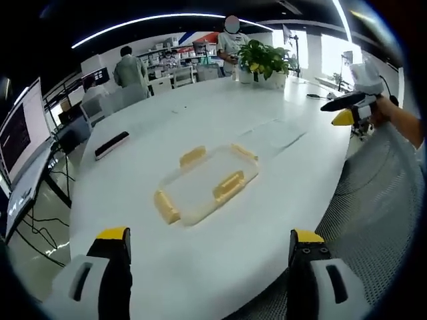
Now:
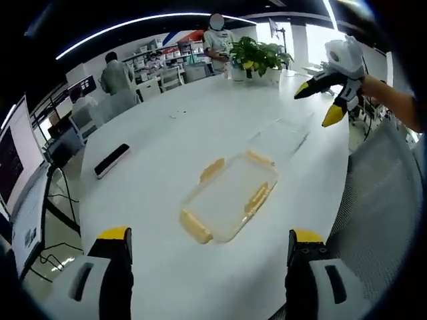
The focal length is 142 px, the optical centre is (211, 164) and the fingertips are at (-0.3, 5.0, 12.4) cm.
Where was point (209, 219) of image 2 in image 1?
[180, 201]
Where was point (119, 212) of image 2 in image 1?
[106, 190]
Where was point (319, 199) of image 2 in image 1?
[302, 197]
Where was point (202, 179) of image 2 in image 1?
[182, 164]
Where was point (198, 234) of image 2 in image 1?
[166, 213]
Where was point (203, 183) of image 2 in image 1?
[183, 168]
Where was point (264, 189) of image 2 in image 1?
[237, 177]
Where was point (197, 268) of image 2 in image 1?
[159, 246]
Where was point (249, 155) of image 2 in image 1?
[232, 147]
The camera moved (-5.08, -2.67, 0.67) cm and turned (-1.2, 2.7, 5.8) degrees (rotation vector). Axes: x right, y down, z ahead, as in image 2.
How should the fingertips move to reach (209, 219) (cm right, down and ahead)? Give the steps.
Match in image 1: (180, 201)
Lens distortion: small
With the camera's turn undone = (180, 201) rotated by (1.2, -2.7, -5.8) degrees = (177, 202)
Shift in x = 177 - 209 = -32 px
Pixels from centre = 177 - 211 = -34 px
Depth = (focal length * move right - pixels from centre * move ahead) / shift = (142 * (-5.08) - (-34) * 0.67) / (-32) = (-721.36 - (-22.78)) / (-32) = -698.58 / (-32) = 21.8 cm
Right of the camera ≈ -0.3 cm
Down from the camera ≈ 8.8 cm
From the fingertips = (right, down, depth) - fingertips = (-0.3, 8.8, 21.8) - (-0.3, 5.0, 12.4) = (0.0, 3.8, 9.4) cm
Would the fingertips close on that exact spot? no
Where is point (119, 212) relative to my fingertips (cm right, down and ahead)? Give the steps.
Match in image 1: (106, 190)
Lens distortion: too large to triangulate
Depth by eye ≈ 24.7 cm
Right of the camera ≈ -20.1 cm
Down from the camera ≈ 10.3 cm
From the fingertips = (right, down, depth) - fingertips = (-20.1, 10.3, 24.7) - (-0.3, 5.0, 12.4) = (-19.8, 5.3, 12.3) cm
Would the fingertips close on that exact spot? no
